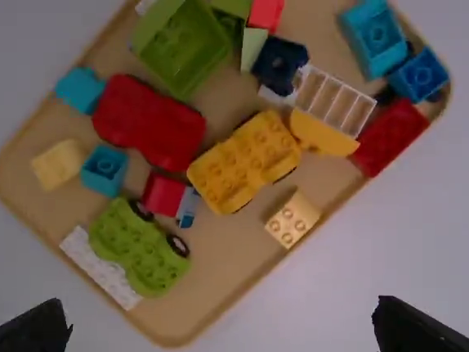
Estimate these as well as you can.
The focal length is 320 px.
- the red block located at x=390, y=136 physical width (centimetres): 4
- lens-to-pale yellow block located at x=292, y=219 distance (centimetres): 29
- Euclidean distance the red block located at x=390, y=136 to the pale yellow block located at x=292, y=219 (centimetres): 11
